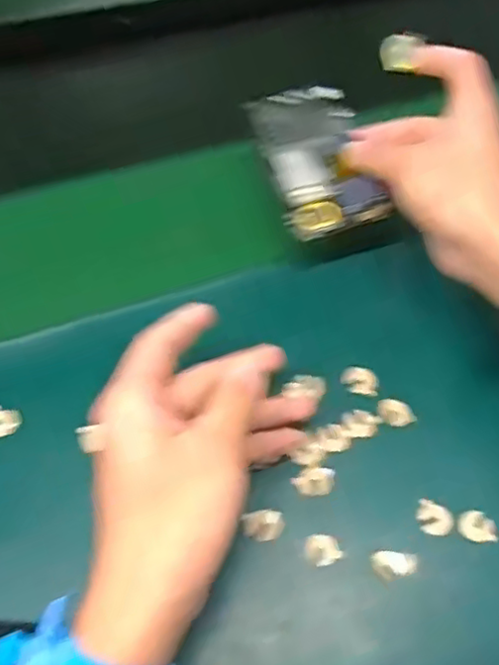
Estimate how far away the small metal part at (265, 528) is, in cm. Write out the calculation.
Edge pixels: (241, 526), (284, 526)
True size ≈ 2.4 cm
Size in the image = 284 − 241 = 43 px
Focal length ≈ 640 px
Distance from the camera = focal length × true size ÷ size in the image = 640 × 2.4 ÷ 43 = 35.7 cm
